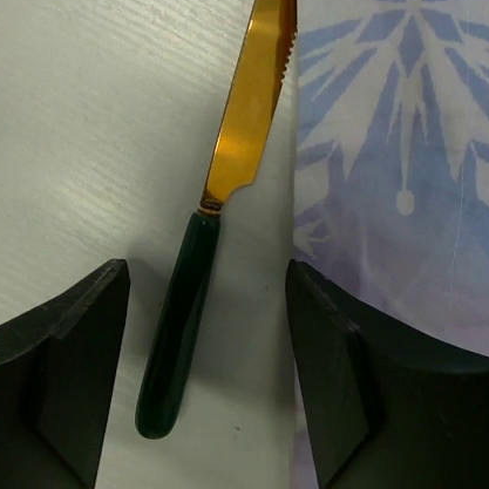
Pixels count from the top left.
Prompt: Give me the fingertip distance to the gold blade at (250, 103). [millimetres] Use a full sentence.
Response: From the end effector fingertips to the gold blade at (250, 103) it is 54 mm.

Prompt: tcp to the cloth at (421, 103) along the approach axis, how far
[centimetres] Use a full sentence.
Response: Projected onto the approach axis, the distance from the fingertips to the cloth at (421, 103) comes to 3.1 cm.

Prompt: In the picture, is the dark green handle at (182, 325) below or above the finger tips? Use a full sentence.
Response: The dark green handle at (182, 325) appears below the finger tips in the picture.

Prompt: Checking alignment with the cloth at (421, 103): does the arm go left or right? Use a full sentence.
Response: In the photo, the cloth at (421, 103) is found to the right of the gripper.

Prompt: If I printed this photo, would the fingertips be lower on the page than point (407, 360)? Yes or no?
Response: No.

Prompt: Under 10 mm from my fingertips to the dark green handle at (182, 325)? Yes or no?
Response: No.

